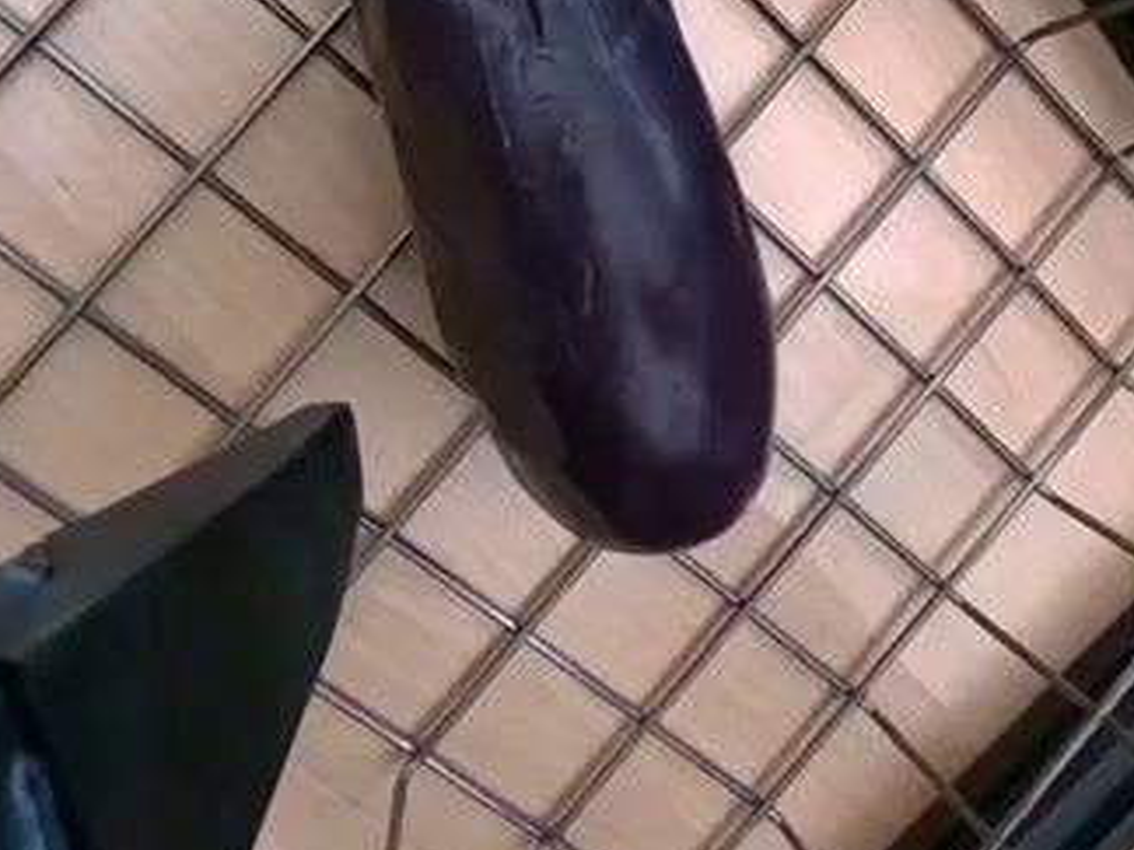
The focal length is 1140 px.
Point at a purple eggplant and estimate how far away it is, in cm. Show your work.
Pixel: (554, 134)
Endpoints: (385, 124), (685, 41)
Size in the image = √((685 − 385)² + (124 − 41)²) = 311 px
Real size ≈ 4.0 cm
Depth = focal length × real size ÷ size in the image = 1140 × 4.0 ÷ 311 = 14.7 cm
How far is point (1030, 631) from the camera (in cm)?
21.1
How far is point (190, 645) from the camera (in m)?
0.08
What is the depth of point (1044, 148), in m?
0.20
